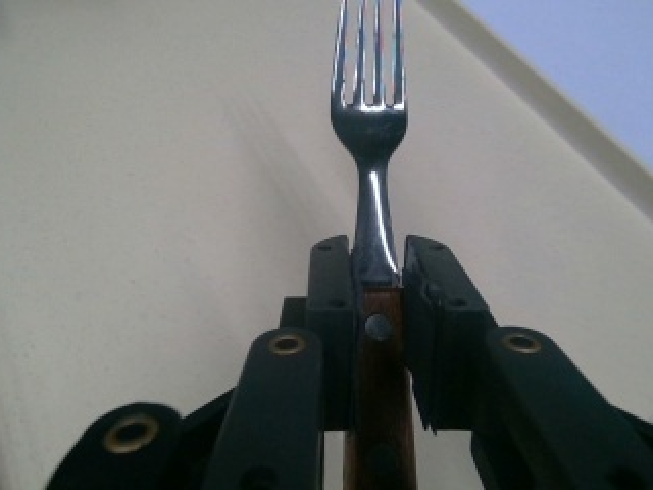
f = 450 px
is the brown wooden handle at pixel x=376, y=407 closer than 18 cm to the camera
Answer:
Yes
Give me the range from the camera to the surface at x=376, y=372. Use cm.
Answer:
8.6 cm
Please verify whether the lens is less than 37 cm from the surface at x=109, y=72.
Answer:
Yes
